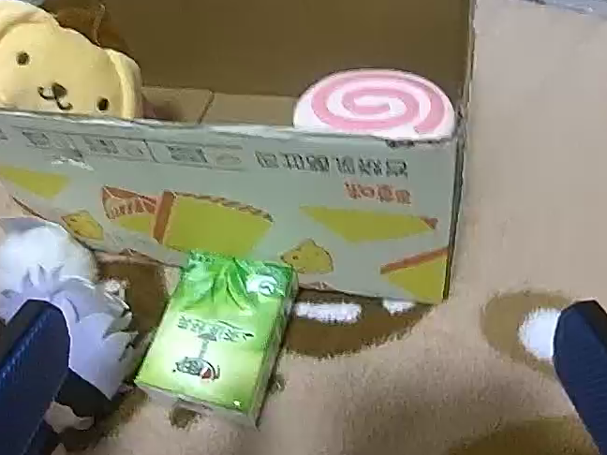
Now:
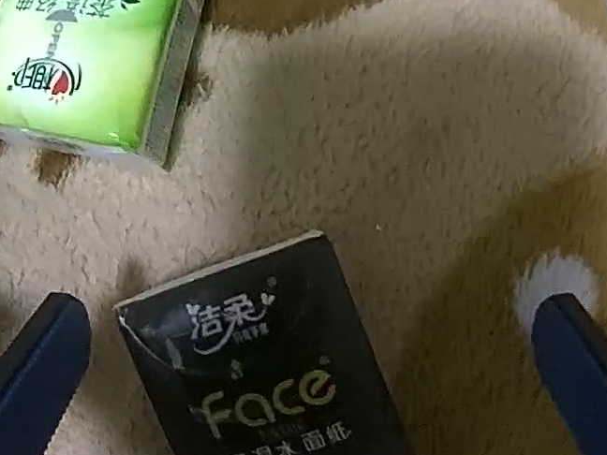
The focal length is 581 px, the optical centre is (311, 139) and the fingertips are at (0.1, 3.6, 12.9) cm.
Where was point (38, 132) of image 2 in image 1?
[188, 397]
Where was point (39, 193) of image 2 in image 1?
[171, 432]
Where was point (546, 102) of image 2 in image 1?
[475, 397]
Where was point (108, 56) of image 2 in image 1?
[234, 362]
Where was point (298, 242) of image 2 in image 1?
out of view
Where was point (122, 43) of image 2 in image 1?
[242, 356]
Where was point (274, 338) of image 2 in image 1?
out of view
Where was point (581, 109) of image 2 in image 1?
[495, 399]
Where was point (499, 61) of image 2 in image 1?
[450, 375]
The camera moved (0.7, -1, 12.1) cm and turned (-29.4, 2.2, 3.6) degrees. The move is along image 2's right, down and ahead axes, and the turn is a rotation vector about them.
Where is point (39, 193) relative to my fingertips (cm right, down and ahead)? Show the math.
Match in image 1: (171, 432)
Lens distortion: large, but it has little effect on this depth
Corrected for the turn = (171, 432) rotated by (29.4, -2.2, -3.6) degrees = (171, 121)
Parallax in x = 171 - 39 = 132 px
Pixels from centre = 171 - 311 = -140 px
Depth = (focal length · move right - pixels from centre · move ahead) / parallax = (581 · 0.7 - (-140) · 12.1) / 132 = (406.7 - (-1694)) / 132 = 2100.7 / 132 = 15.9 cm
Right of the camera ≈ -8.1 cm
Down from the camera ≈ 1.6 cm
Offset = (right, down, depth) - fingertips = (-8.1, 1.6, 15.9) - (0.1, 3.6, 12.9) = (-8.2, -2.0, 3.0) cm
Between the fingers? no
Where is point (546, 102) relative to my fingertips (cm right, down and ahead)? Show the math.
Match in image 1: (475, 397)
Lens distortion: too large to triangulate
Estimated depth ≈ 13.5 cm
Right of the camera ≈ 5.8 cm
Down from the camera ≈ -0.9 cm
Offset = (right, down, depth) - fingertips = (5.8, -0.9, 13.5) - (0.1, 3.6, 12.9) = (5.7, -4.5, 0.6) cm
Between the fingers? no
